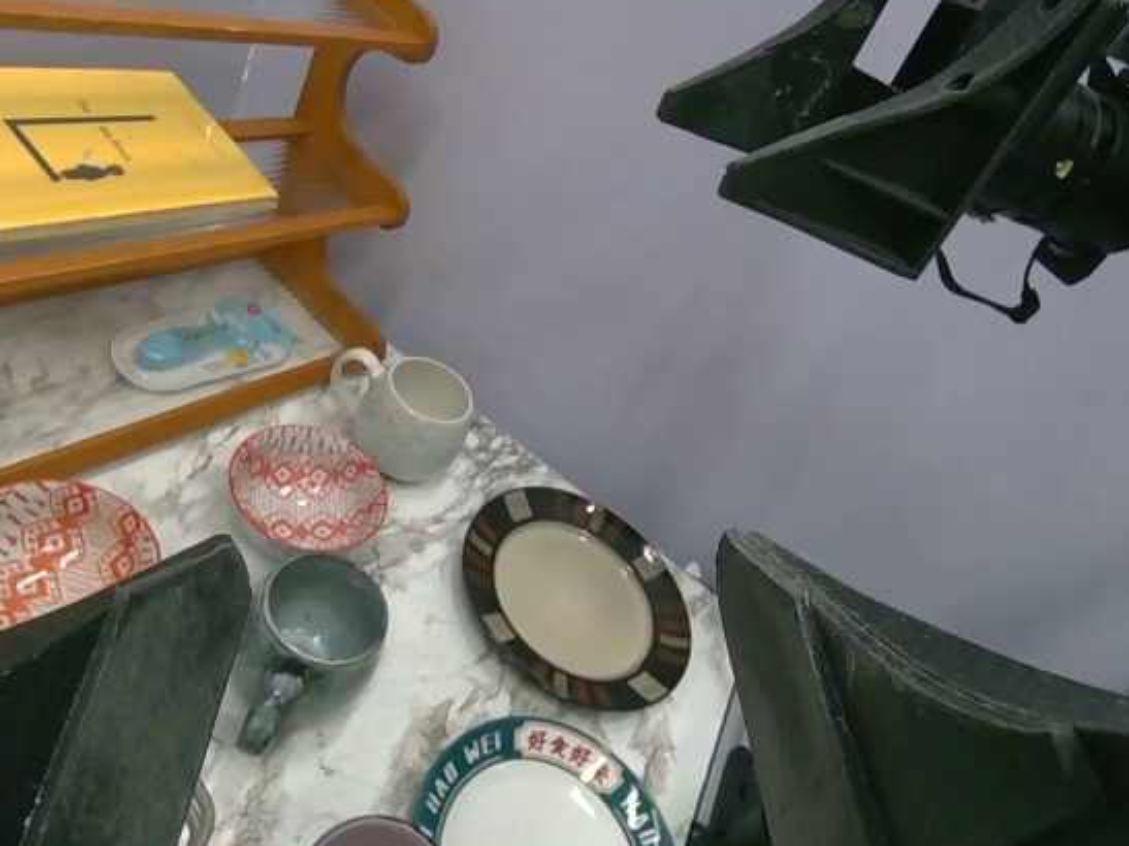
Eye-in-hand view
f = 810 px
Prompt: distance from camera to the plate at pixel x=574, y=595?
Response: approximately 0.715 meters

Prompt: distance from camera to the rack at pixel x=335, y=190?
Response: approximately 0.704 meters

Prompt: How far off is the plate at pixel x=574, y=595 from the rack at pixel x=335, y=190?
Response: approximately 0.411 meters

Prompt: is the plate at pixel x=574, y=595 over 0.3 meters wide
True or false?
Response: false

